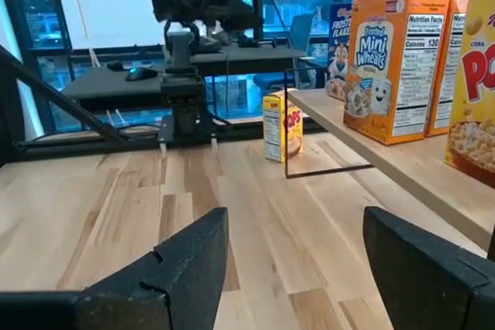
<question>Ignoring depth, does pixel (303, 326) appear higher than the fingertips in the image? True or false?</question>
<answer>False.</answer>
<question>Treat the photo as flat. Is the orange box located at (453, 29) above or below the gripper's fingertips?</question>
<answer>In the photo, the orange box located at (453, 29) is above the gripper's fingertips.</answer>
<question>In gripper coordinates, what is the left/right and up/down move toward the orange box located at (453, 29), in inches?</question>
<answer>Move the gripper 5.4 in to the right and 2.4 in up.</answer>
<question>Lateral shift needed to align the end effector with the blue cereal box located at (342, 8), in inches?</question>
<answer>I'd say 3.2 in to the right.</answer>
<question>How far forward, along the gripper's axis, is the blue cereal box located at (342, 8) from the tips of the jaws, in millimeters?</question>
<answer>That'd be 367 mm.</answer>
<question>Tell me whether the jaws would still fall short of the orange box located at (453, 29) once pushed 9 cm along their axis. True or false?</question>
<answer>true</answer>
